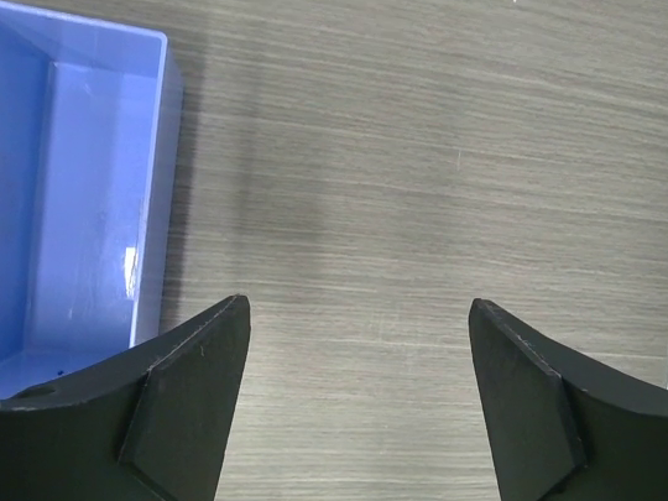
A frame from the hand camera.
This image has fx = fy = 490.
- viewer distance to the purple-blue bin at (76, 97): 26.1 cm.
- required lateral move for the purple-blue bin at (76, 97): Left.
